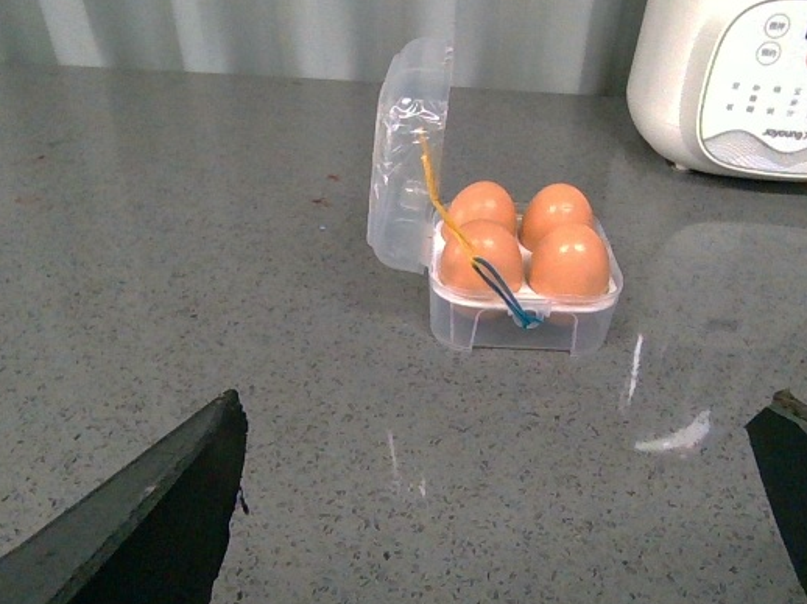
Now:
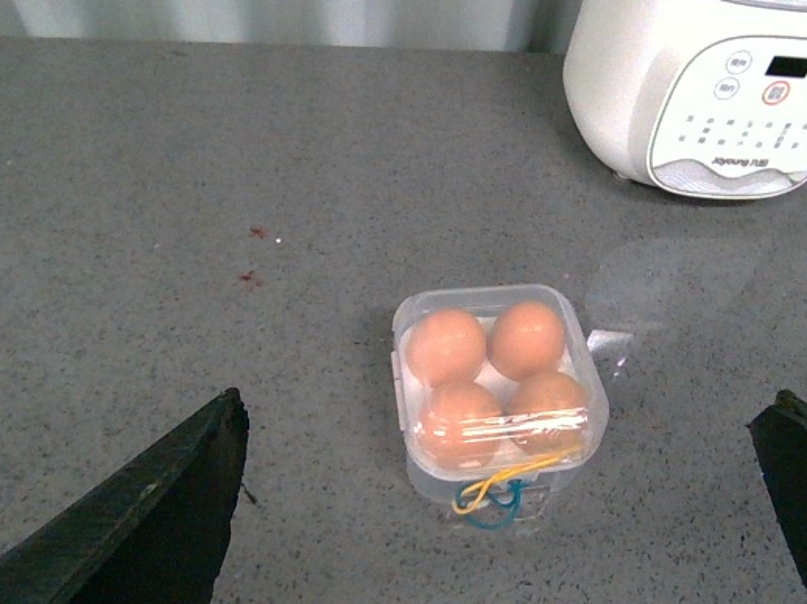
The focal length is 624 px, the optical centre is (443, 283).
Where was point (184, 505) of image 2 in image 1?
on the gripper
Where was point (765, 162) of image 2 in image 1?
out of view
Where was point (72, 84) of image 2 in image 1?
[208, 96]
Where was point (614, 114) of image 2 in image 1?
[666, 96]
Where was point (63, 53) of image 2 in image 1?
[206, 81]
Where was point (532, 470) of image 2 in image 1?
[547, 306]
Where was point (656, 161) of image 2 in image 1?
[706, 132]
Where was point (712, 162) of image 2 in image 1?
[764, 134]
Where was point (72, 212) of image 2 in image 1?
[186, 159]
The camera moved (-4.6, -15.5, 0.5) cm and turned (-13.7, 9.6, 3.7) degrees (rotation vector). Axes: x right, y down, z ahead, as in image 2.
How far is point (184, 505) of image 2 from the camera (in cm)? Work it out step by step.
Match in image 1: it moves with the camera, so can't triangulate
Estimated depth ≈ 7.9 cm
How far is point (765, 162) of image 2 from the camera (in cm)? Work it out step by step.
Match in image 1: out of view, so can't triangulate
Estimated depth ≈ 47.7 cm
